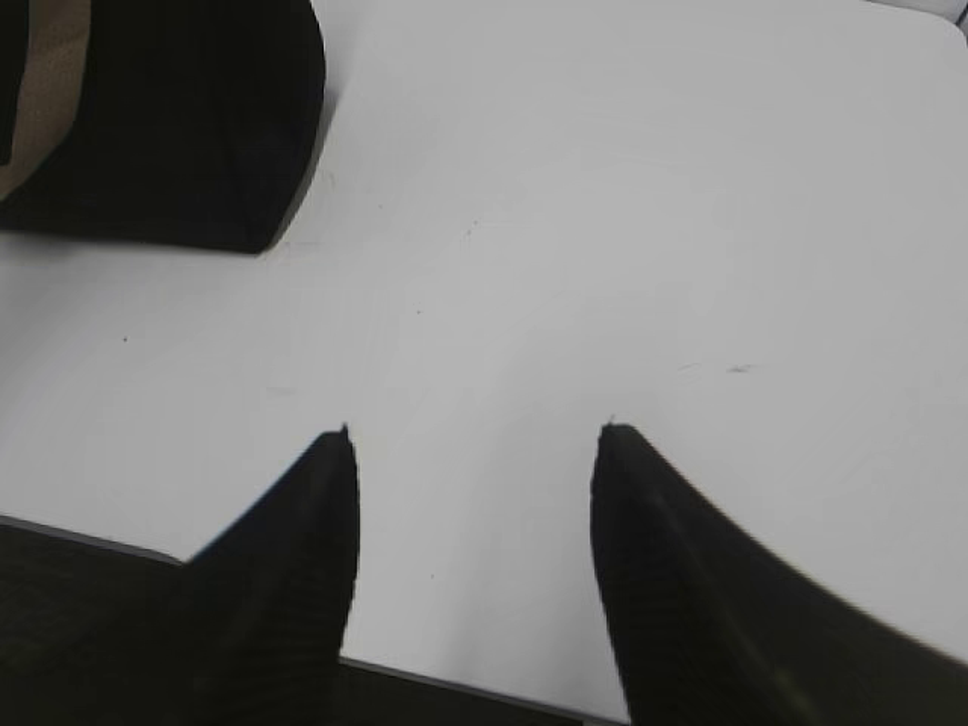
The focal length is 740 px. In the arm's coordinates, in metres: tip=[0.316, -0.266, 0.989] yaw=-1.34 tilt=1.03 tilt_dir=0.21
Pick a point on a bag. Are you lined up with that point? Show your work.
Bag: at (162, 117)
Going straight down, the gripper lands at: (453, 707)
Error right in the image ≈ -0.146 m
Error up in the image ≈ 0.253 m
Image right, in the arm's axes = (cos(yaw), sin(yaw)) = (cos(-1.34), sin(-1.34)) = (0.229, -0.973)
Image up, in the arm's axes = (-sin(yaw), cos(yaw)) = (0.973, 0.229)
Move = error right × image right + error up × image up = -0.146 × (0.229, -0.973) + 0.253 × (0.973, 0.229) = (0.213, 0.200) m
New position = tip + move = (0.316, -0.266) + (0.213, 0.200) = (0.529, -0.066) m
Distance to move = √(0.213² + 0.200²) = 0.292 m
Lined up (within 0.02 m)? 0.292 ≥ 0.02, so no
